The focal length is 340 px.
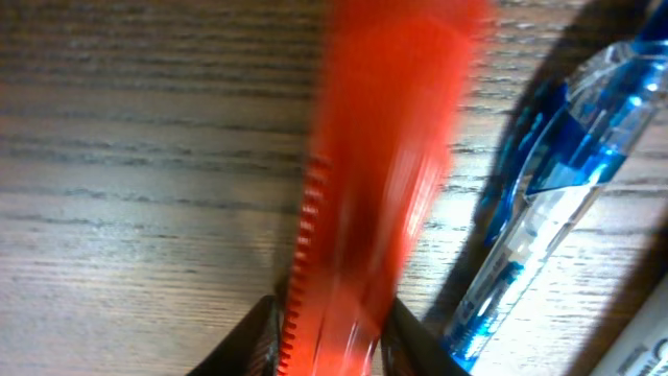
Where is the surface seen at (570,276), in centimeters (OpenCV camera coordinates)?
(6.2, 2.3, 8.6)

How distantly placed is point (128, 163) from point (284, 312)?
5.6 centimetres

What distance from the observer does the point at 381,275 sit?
0.262 ft

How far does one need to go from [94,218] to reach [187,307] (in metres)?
0.037

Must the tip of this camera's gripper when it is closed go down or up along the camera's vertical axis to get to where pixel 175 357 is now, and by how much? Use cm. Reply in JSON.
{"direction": "down", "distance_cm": 2.4}

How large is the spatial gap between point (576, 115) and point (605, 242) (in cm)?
4.0

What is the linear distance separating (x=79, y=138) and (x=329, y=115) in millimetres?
57

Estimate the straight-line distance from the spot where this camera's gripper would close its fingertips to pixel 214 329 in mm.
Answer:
40

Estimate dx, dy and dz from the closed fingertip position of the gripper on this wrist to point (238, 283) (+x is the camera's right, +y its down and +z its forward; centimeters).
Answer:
(-2.6, -0.8, 0.1)

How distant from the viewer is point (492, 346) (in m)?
0.102

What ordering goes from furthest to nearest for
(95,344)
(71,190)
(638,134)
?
(95,344), (71,190), (638,134)

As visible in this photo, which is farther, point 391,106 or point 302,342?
point 302,342

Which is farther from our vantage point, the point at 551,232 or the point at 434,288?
the point at 434,288

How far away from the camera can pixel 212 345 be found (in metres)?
0.111

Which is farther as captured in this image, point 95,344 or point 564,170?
point 95,344

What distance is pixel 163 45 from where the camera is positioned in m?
0.064

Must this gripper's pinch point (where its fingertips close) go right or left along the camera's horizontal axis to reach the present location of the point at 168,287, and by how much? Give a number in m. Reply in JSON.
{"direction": "left", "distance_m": 0.047}

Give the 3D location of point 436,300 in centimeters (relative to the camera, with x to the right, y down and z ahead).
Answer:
(2.9, 3.1, 9.4)

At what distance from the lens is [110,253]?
0.304ft

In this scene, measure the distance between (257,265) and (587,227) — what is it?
3.22 inches

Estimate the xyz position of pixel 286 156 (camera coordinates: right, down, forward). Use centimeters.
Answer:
(-1.0, -0.7, 7.4)

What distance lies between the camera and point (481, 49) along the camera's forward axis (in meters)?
0.061

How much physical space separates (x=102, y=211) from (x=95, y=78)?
1.36 inches

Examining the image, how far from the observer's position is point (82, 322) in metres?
0.109

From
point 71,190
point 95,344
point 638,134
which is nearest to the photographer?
point 638,134

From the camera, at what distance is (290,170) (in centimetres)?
7.6

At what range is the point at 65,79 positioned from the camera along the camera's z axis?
0.069m
